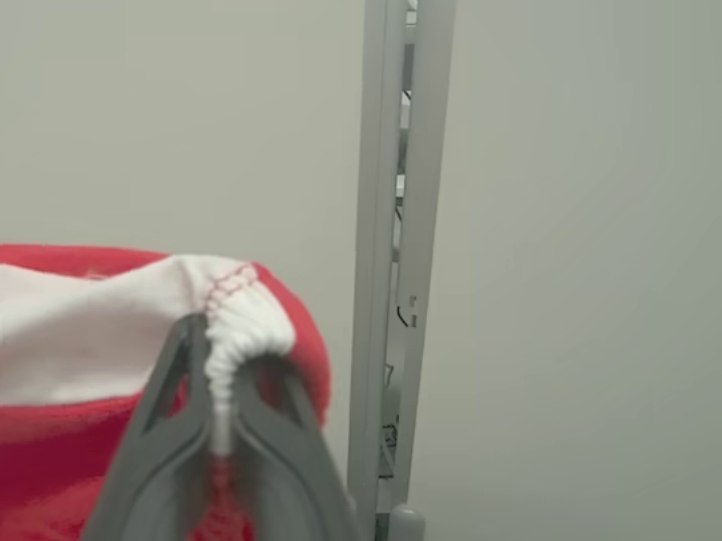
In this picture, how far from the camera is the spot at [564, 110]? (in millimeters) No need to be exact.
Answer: 597
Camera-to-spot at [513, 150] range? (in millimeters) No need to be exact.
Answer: 616
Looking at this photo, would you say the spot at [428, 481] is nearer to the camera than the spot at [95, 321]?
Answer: no
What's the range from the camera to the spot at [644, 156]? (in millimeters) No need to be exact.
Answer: 597
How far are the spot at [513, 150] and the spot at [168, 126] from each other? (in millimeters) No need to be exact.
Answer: 336
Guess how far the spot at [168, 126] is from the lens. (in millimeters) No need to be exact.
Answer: 653
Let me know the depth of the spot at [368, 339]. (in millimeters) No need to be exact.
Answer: 707
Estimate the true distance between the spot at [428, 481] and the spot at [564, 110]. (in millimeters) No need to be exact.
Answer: 409
